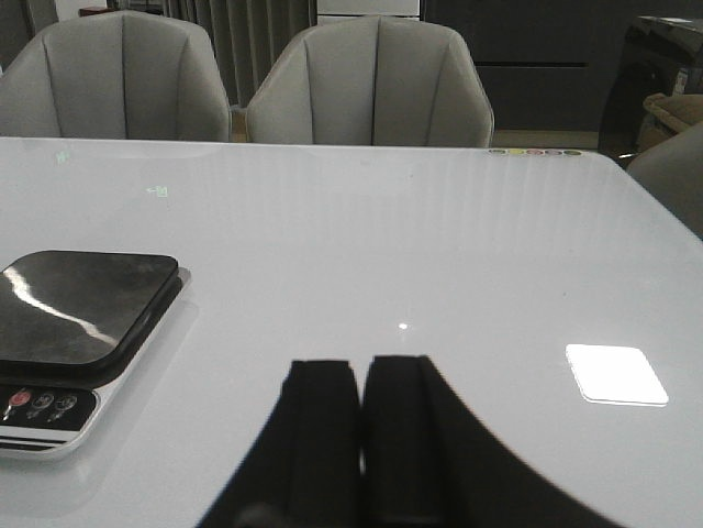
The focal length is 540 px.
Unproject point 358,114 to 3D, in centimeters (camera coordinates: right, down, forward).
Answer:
(2.2, -28.5, 113.5)

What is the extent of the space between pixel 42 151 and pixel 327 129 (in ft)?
1.731

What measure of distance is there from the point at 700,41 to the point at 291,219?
1514 millimetres

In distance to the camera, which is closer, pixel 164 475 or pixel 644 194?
pixel 164 475

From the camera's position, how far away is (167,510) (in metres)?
0.290

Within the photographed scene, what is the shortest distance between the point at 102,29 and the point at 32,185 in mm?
571

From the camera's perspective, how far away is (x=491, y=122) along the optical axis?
3.256ft

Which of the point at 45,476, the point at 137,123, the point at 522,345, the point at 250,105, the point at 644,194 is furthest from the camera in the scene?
the point at 137,123

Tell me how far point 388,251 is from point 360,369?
18.2cm

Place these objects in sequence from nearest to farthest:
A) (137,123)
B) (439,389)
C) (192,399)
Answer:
(439,389)
(192,399)
(137,123)

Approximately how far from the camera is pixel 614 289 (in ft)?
1.599

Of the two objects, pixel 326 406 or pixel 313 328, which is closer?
pixel 326 406

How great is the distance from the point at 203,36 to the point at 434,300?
2.942 ft

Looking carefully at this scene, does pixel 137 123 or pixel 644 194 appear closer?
pixel 644 194

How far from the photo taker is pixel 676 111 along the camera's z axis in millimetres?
1418

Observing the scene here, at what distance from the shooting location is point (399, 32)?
109.6 centimetres

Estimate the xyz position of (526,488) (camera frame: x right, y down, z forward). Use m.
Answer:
(0.024, 0.031, 0.072)

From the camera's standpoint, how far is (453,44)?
106.1 cm

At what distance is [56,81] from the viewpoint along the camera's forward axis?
3.662 feet

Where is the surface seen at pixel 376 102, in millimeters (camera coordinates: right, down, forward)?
(58, -309, 1131)

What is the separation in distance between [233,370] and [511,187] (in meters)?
0.464

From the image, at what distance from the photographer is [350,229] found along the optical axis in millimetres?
597

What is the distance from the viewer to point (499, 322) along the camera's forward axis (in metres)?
0.443
